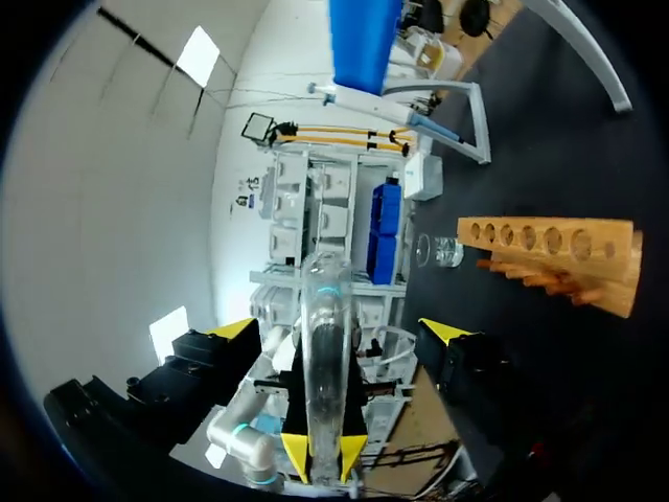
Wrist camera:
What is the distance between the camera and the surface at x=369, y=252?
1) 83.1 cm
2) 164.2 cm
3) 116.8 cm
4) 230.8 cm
4
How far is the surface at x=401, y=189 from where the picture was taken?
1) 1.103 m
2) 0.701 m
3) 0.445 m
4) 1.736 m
4
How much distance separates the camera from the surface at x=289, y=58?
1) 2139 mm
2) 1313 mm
1
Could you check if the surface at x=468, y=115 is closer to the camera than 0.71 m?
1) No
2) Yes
2
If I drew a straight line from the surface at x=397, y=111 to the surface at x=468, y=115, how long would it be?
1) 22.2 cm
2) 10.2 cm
1
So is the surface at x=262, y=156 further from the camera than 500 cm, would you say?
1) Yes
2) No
2
